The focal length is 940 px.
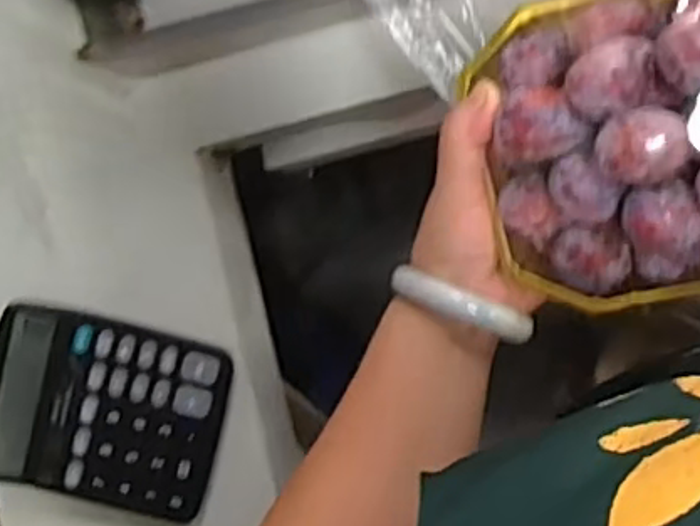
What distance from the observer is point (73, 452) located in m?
0.631

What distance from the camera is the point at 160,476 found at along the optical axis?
62.5 centimetres

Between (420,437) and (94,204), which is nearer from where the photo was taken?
(420,437)

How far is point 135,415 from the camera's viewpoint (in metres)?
0.627

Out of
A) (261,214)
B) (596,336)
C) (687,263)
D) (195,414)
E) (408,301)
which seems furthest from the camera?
(261,214)

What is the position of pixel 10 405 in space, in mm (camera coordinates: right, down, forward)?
(-216, 92, 635)

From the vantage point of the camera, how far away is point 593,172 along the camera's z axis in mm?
380

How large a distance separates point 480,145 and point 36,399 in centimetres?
37.7

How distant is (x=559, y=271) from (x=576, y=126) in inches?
2.70

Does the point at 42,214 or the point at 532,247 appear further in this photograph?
the point at 42,214

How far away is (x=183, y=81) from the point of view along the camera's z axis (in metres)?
0.628

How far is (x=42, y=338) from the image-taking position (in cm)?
63.5

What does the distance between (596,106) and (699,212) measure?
0.059m

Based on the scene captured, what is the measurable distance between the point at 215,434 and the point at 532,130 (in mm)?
337

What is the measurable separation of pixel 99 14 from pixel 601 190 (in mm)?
356

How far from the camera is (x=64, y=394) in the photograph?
633 millimetres

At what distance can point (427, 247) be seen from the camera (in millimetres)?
437

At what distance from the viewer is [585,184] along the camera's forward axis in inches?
15.15

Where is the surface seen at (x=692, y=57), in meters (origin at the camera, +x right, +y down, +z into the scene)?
(0.132, -0.079, 0.350)

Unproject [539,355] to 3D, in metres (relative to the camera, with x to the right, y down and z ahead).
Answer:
(0.234, 0.114, 1.143)

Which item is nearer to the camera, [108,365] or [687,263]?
[687,263]

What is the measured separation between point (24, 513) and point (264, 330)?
201 mm

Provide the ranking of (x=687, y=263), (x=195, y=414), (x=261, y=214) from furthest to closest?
(x=261, y=214) > (x=195, y=414) > (x=687, y=263)
